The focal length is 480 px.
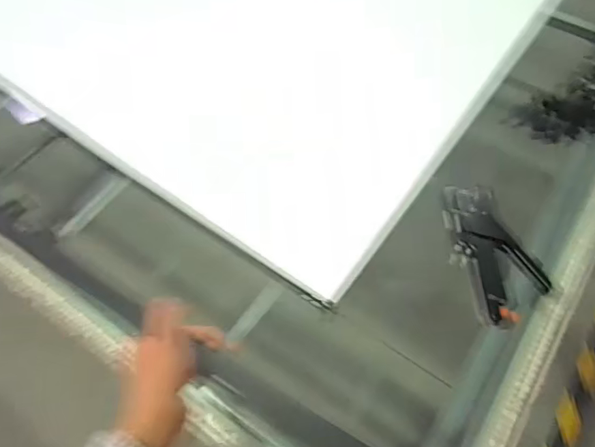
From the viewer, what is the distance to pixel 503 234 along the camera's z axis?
1.861 feet

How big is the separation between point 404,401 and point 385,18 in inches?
45.14

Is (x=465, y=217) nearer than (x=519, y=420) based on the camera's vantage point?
No

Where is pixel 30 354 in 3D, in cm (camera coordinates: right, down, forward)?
(-80.9, 39.6, 158.9)

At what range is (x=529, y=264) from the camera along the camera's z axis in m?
0.552

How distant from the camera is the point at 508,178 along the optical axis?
4.326 ft

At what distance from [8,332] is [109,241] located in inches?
15.22

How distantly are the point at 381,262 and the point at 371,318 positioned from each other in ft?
0.532

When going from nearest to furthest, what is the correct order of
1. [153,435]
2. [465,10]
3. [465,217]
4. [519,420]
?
[153,435] < [519,420] < [465,217] < [465,10]

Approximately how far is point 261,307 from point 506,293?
11.26 inches

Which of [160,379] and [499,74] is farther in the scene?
[499,74]

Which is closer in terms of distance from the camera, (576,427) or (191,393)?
(191,393)

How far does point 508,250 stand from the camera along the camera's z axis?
0.570m

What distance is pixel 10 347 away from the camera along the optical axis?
5.140 ft

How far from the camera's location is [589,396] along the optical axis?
1.185m

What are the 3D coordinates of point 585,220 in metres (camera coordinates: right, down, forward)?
(0.379, -0.003, 0.596)

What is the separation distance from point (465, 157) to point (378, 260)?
400mm

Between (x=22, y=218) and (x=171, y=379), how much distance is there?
1.293 meters

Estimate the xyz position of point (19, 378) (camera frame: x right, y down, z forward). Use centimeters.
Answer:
(-83.0, 46.2, 157.2)

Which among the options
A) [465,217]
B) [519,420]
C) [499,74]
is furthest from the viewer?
[499,74]

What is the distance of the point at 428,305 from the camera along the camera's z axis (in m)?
1.249

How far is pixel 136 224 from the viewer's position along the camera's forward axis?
161.2cm

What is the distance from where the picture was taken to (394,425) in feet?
3.967
